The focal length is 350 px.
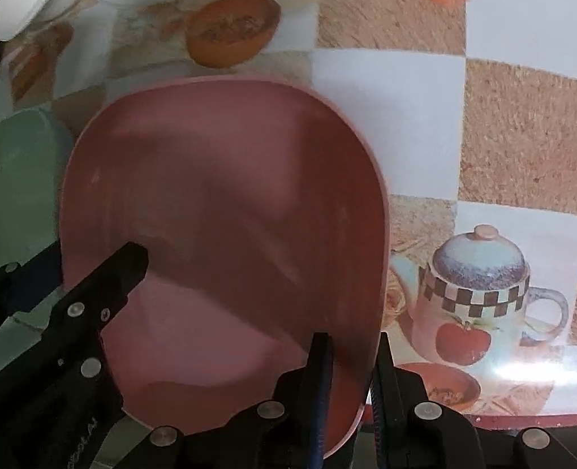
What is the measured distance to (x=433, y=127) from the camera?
0.169 m

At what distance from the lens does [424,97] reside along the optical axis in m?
0.167

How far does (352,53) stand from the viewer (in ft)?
0.571

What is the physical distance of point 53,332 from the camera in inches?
3.76

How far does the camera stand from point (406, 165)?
179 millimetres

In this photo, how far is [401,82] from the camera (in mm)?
169

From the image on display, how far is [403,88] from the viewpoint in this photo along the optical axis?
17.0 centimetres
